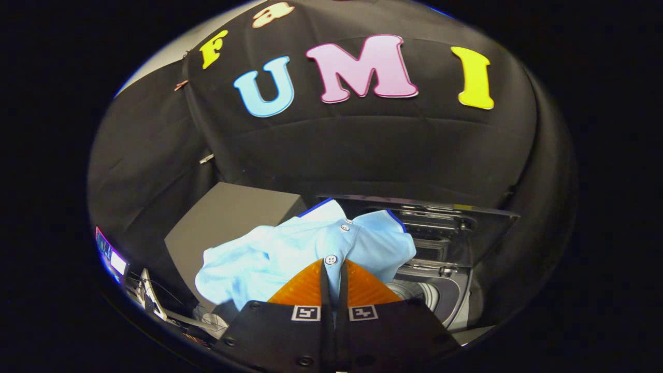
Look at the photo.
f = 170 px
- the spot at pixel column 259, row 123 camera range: 74.1 centimeters
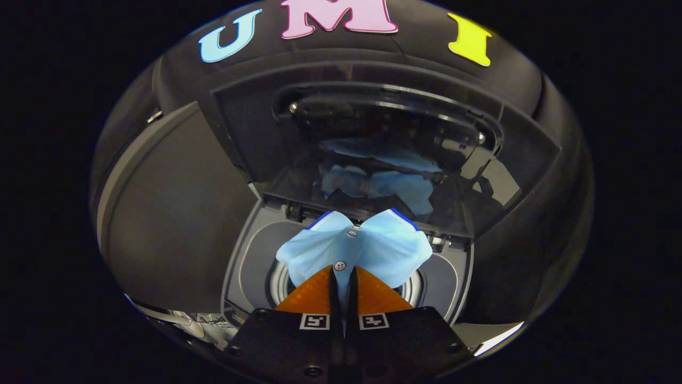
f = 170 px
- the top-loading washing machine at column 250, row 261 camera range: 24.6 centimeters
